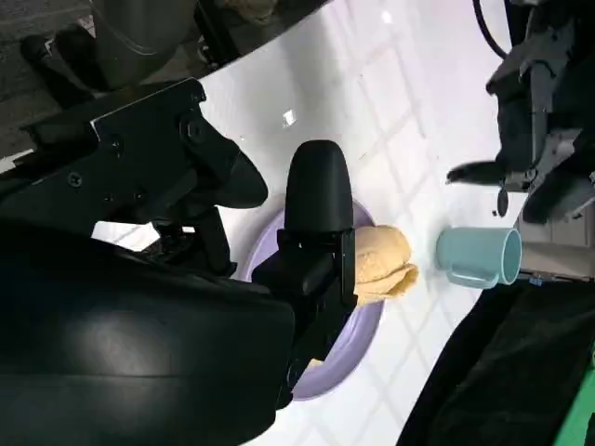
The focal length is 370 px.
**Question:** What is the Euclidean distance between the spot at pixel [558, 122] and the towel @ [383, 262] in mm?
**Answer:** 190

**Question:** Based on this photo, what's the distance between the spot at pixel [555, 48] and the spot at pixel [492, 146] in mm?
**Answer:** 464

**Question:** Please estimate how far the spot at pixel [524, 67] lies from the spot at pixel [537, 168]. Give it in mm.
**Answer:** 59

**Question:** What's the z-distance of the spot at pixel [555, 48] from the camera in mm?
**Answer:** 210

